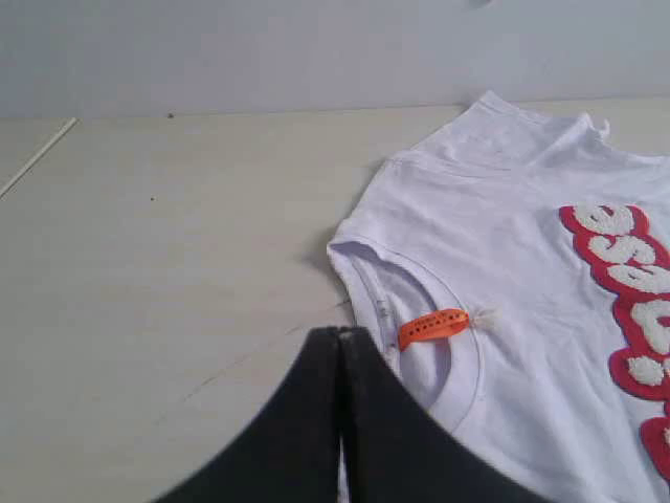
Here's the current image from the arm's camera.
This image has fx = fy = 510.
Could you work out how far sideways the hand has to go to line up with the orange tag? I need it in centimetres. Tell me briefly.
Roughly 6.5 centimetres right for the orange tag.
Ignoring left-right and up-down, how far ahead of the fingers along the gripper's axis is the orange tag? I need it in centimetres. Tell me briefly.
Something like 20.2 centimetres.
